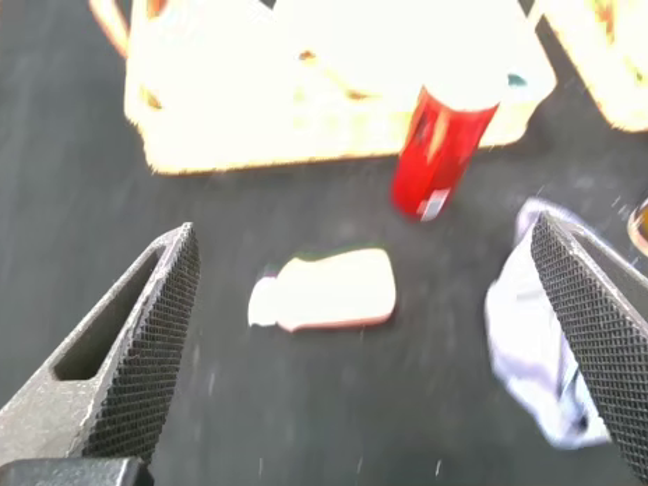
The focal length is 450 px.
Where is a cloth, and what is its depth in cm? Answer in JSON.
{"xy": [531, 356], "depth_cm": 34.4}
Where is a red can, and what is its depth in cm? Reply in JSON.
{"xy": [454, 112], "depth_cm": 30.8}
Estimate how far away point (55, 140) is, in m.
0.450
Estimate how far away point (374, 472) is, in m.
0.327
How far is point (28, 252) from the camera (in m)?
0.392
